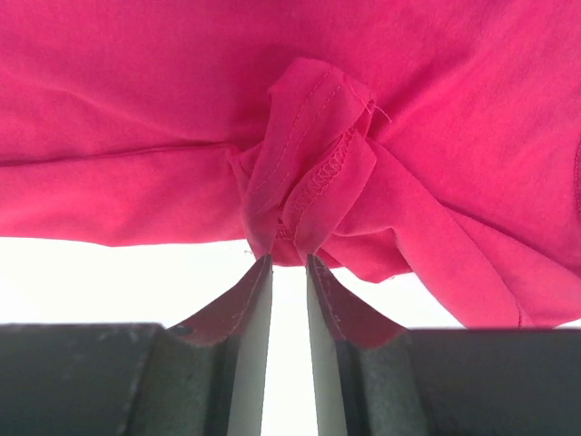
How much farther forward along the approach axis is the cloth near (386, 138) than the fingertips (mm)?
approximately 58mm

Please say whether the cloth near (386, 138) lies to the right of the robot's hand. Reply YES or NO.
YES

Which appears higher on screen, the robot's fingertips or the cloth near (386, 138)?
the cloth near (386, 138)

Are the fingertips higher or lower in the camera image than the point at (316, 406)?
higher

